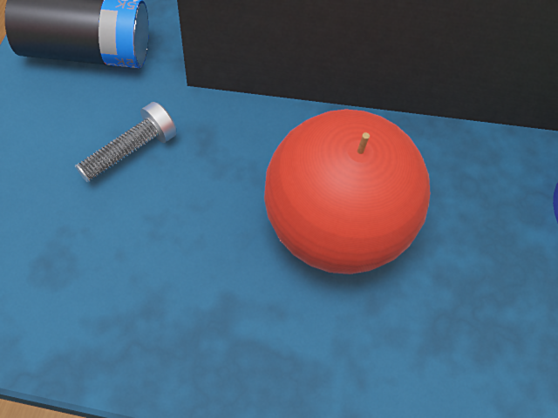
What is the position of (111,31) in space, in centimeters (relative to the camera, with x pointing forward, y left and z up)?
(27.0, 7.9, 8.4)

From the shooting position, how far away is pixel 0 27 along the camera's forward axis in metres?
1.31

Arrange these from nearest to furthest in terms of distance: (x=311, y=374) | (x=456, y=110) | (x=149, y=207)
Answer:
(x=311, y=374) → (x=149, y=207) → (x=456, y=110)

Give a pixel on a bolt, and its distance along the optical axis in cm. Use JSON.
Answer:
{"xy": [130, 141], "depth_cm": 26.1}

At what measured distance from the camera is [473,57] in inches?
10.06

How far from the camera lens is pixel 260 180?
0.27m

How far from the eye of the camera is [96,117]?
281 mm

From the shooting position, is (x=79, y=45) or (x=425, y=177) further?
(x=79, y=45)

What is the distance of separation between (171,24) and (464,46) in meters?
0.16

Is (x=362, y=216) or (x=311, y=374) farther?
(x=311, y=374)

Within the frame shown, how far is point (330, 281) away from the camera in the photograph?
251mm

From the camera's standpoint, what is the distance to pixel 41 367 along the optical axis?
226 mm

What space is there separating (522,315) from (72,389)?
0.19 m

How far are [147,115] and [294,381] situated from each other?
137mm

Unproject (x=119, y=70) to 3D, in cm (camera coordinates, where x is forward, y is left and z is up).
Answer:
(29.5, 8.2, 7.2)

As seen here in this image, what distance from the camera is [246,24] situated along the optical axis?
0.826 feet

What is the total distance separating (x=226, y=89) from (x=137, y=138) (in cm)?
5.7

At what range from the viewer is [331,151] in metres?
0.21
